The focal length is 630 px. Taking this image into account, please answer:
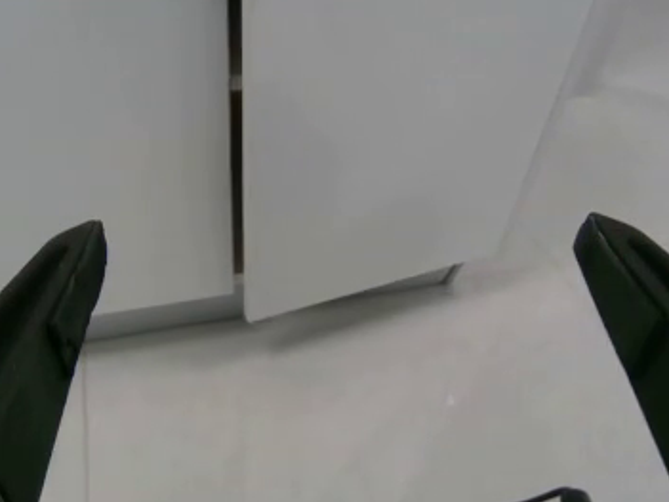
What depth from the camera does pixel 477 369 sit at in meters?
0.846

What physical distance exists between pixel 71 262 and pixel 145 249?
59.8 cm

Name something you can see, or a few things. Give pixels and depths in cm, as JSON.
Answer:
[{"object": "door", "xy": [418, 98], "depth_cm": 66.9}]

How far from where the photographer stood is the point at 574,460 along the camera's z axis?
76.5cm

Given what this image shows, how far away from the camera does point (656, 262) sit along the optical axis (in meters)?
0.112

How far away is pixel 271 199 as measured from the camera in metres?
0.690

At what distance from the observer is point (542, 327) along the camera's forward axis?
0.914 metres

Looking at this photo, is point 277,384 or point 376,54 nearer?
point 376,54

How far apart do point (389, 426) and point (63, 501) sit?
0.387 metres

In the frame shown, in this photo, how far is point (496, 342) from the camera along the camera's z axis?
0.882 meters

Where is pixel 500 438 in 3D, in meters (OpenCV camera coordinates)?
(0.204, 0.233, 0.777)

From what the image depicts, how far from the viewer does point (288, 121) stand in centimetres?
63.4

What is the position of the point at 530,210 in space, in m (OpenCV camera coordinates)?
(0.338, -0.068, 1.112)

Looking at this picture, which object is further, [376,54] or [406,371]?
[406,371]

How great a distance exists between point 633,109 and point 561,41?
33.27 inches

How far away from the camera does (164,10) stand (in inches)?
20.87

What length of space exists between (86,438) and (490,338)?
21.64 inches

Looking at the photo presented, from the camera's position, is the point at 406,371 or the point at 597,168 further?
the point at 597,168
